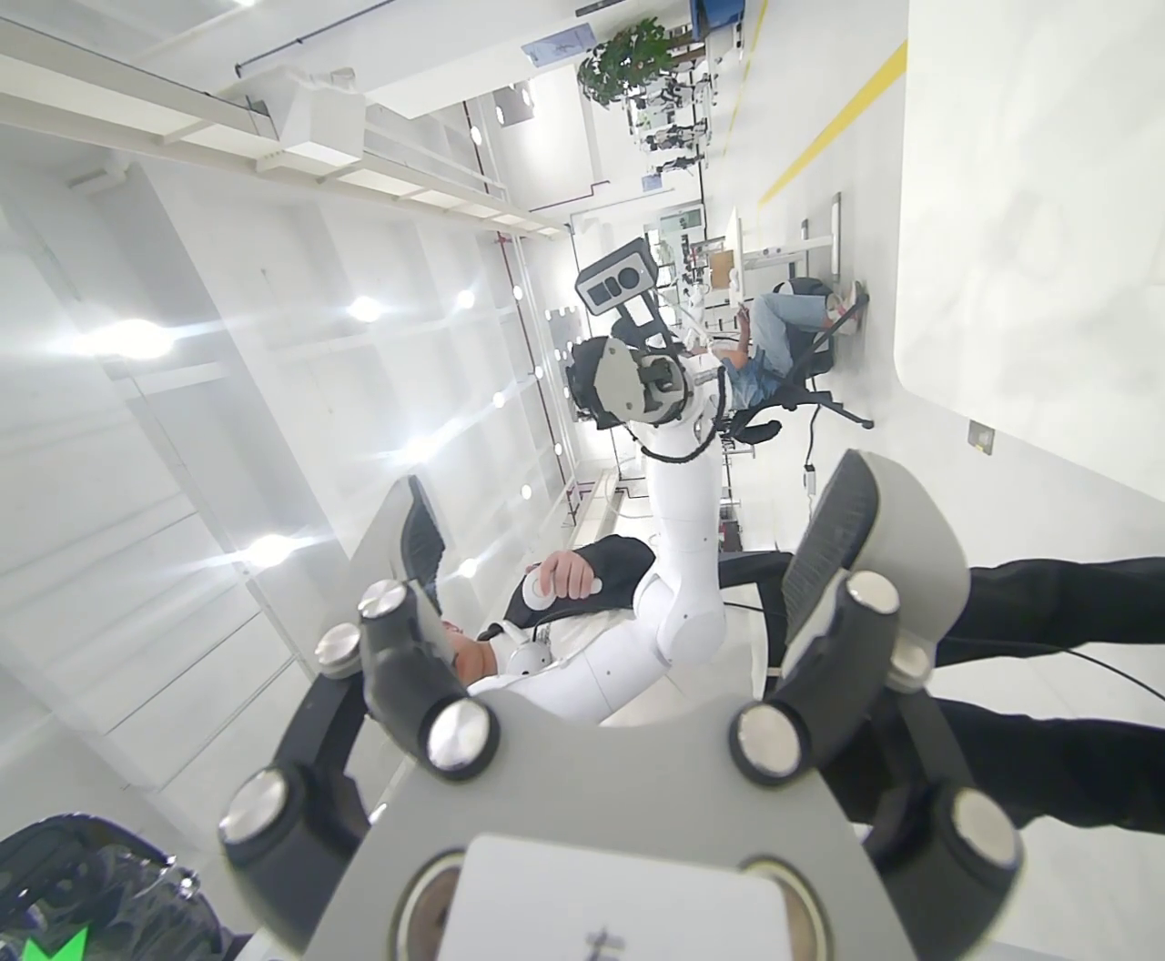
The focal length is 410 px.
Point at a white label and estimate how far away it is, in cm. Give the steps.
Position in the image: (528, 899)
Endpoints: (454, 897), (782, 897)
Size in the image = 782 - 454 = 328 px
Real size ≈ 3.8 cm
Distance from the camera = focal length × real size / size in the image = 410 × 3.8 / 328 = 4.8 cm
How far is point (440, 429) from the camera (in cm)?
581.0
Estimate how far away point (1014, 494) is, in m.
1.326
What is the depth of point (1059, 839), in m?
1.132
